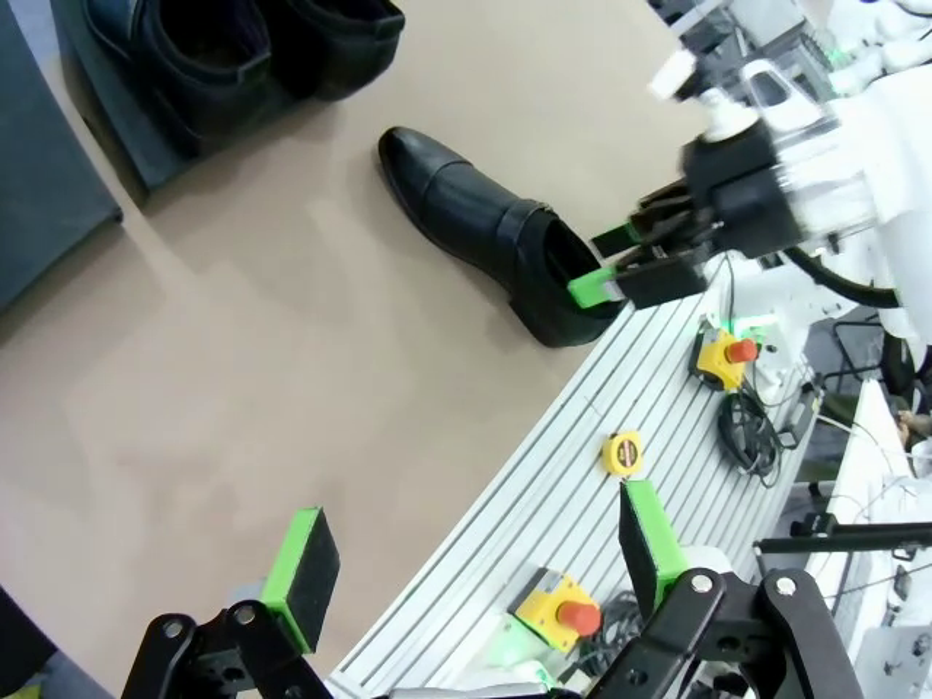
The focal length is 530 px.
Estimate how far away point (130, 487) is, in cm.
33.1
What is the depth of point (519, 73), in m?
0.59
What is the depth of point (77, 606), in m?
0.29
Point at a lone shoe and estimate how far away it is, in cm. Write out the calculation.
Position in the image: (488, 235)
Edges: (387, 130), (605, 330)
Size in the image = √((605 − 387)² + (330 − 130)²) = 296 px
True size ≈ 27.2 cm
Distance from the camera = focal length × true size / size in the image = 530 × 27.2 / 296 = 48.7 cm
